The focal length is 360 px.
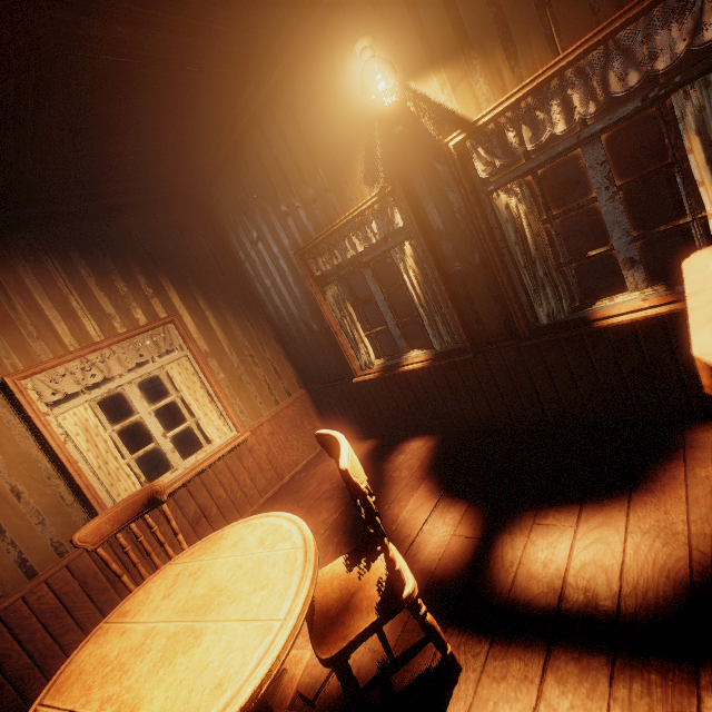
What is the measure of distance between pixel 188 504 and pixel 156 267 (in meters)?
2.66

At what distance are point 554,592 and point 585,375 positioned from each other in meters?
1.60

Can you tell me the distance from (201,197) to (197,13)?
94.1 inches

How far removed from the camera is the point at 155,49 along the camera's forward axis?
2.56m

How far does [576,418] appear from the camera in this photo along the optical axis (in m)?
2.93

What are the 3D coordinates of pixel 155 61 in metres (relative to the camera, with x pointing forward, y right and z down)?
(2.65, -1.50, -2.19)

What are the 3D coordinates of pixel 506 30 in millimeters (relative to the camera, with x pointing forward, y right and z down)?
(2188, 926, -2000)

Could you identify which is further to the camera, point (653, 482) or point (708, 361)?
point (653, 482)

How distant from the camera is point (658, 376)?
97.0 inches

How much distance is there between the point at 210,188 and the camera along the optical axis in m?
4.52

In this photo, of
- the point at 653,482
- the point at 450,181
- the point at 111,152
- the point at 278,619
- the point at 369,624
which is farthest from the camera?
the point at 111,152

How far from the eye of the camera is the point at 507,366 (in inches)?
122

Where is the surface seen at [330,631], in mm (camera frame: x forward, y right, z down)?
(1576, -111, 1219)

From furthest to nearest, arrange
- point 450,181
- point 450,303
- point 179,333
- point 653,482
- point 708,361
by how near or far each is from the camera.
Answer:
1. point 179,333
2. point 450,303
3. point 450,181
4. point 653,482
5. point 708,361

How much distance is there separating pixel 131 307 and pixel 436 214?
10.7ft

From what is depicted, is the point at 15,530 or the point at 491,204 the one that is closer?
the point at 491,204

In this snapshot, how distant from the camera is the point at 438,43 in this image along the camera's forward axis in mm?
2424

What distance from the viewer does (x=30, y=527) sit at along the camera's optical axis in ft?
9.78

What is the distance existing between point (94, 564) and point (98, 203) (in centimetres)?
353

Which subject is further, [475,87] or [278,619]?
[475,87]

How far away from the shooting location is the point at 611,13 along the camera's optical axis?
191 cm

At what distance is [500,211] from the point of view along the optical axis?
2.60 m

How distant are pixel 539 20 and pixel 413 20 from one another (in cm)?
85
